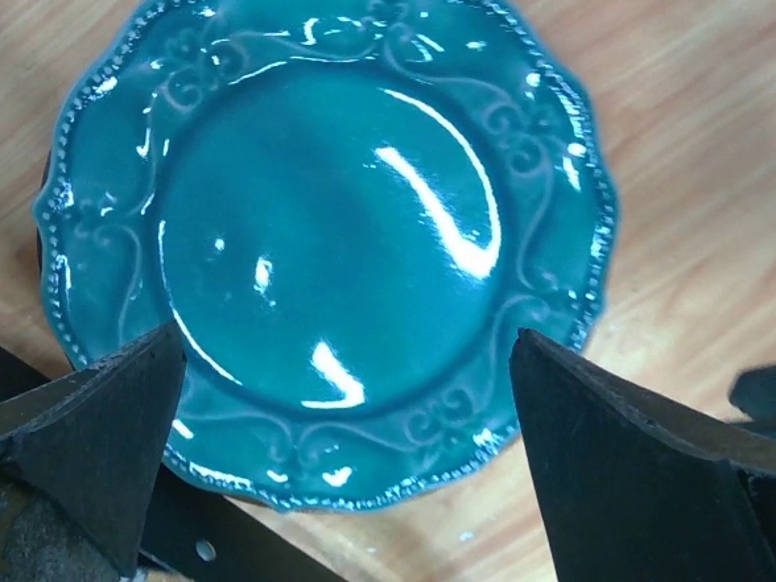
**How far ahead along the tool axis is the teal plate at (x=327, y=193) from the TCP?**
about 75 millimetres

